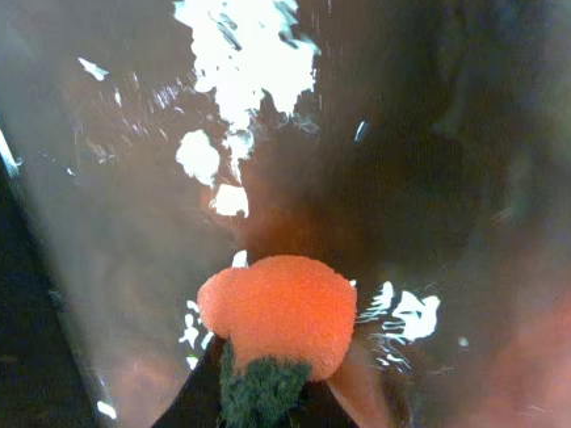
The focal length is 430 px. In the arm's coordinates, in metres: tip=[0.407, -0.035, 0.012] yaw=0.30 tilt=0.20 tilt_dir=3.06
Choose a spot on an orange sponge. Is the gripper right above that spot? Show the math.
Orange sponge: pixel (301, 328)
Spot straight below the gripper: (263, 312)
Error right in the picture: about 0.011 m
Error up in the picture: about 0.016 m (measured in the arm's xy plane; from this camera angle, the point appears below the landing spot)
Picture right, in the arm's axes = (cos(yaw), sin(yaw)) = (cos(0.30), sin(0.30)) = (0.955, 0.296)
Picture up, in the arm's axes = (-sin(yaw), cos(yaw)) = (-0.296, 0.955)
Move = error right * picture right + error up * picture up = 0.011 * (0.955, 0.296) + 0.016 * (-0.296, 0.955) = (0.006, 0.019) m
Target = tip + move = (0.407, -0.035) + (0.006, 0.019) = (0.413, -0.016) m
Length of the move = sqrt(0.006^2 + 0.019^2) = 0.01992 m
Lined up (within 0.02 m)? 0.01992 < 0.02, so yes
